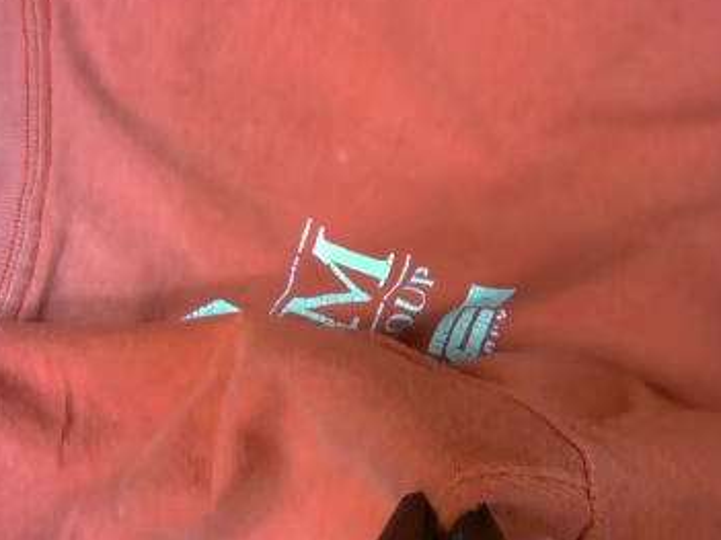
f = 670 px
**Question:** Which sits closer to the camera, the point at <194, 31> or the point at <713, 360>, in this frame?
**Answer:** It's the point at <713, 360>.

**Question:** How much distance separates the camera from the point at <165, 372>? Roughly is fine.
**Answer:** I'd say 187 millimetres.

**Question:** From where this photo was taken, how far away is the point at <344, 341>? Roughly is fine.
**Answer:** Close to 166 millimetres.

